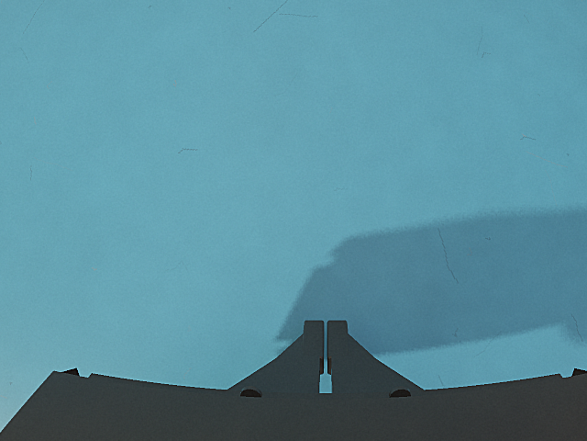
Measure the straight-line distance from the spot at (570, 35) to the spot at (57, 59).
A) 310 mm
B) 640 mm
C) 1322 mm
D) 2733 mm
A)
Measure the straight-line distance from the spot at (354, 224) to the spot at (412, 322).
A) 45 mm
B) 67 mm
A)
Measure the straight-line distance from the spot at (70, 112) to the spot at (352, 20).
A) 35 mm
B) 72 mm
C) 147 mm
D) 17 mm
C)
which of the spot at (412, 322) and the spot at (57, 59) does the camera see from farther away
A) the spot at (412, 322)
B) the spot at (57, 59)
B)
Estimate depth: the spot at (354, 224).
A) 154 mm
B) 450 mm
C) 263 mm
A)
What distance is the spot at (352, 20) from the camera at?
A) 50 mm
B) 96 mm
C) 182 mm
C)
Give the depth of the spot at (570, 35) relative to the camera.
A) 71 mm
B) 192 mm
C) 117 mm
B)
What's the camera's distance to the spot at (47, 320)?
A) 211 mm
B) 93 mm
C) 140 mm
C)
